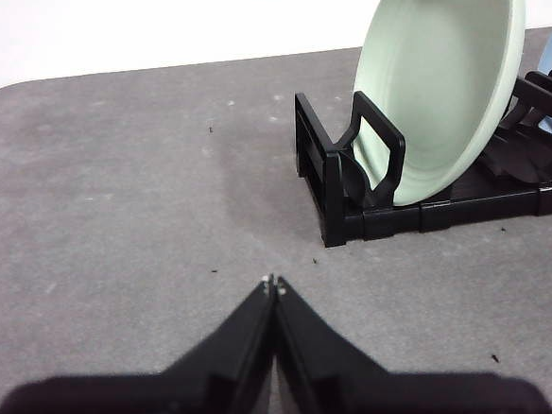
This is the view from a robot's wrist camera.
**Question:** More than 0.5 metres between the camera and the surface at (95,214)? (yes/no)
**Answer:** no

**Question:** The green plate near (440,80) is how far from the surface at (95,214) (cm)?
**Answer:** 29.7 centimetres

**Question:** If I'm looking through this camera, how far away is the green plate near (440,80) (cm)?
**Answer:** 31.9 centimetres

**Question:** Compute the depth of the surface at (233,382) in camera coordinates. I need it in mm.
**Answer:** 71 millimetres

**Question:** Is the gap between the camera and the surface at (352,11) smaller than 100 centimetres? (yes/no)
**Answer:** yes

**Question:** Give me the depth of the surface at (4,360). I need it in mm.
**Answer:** 251 millimetres

